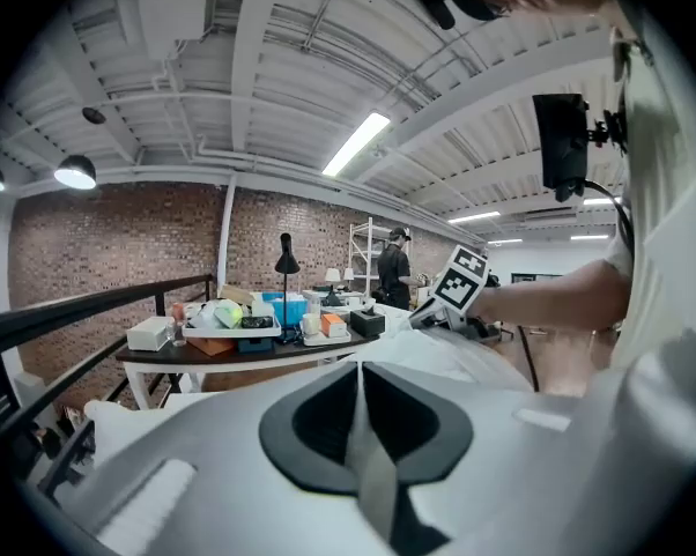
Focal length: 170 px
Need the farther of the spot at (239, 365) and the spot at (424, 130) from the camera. That's the spot at (424, 130).
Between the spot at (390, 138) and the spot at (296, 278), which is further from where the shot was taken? The spot at (296, 278) is farther.
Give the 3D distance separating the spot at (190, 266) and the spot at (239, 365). Roughly 8.0 feet.
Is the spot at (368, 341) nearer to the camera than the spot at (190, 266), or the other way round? I'd say the spot at (368, 341).
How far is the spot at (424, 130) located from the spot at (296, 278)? 8.8 feet or so.
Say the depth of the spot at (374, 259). The camera is 10.8 feet from the spot at (374, 259).
